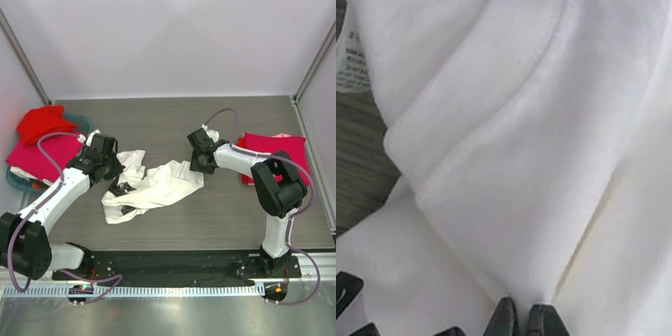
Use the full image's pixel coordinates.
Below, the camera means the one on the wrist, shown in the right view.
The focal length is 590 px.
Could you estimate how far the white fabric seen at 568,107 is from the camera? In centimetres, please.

17.6

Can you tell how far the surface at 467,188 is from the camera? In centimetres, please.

17.2

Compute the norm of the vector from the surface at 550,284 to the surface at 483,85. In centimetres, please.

6.3

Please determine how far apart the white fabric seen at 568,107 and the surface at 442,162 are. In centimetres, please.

4.1

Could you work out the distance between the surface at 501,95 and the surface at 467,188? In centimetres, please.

2.9

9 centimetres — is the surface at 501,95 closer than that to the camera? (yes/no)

No.

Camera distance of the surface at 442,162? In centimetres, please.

17.4

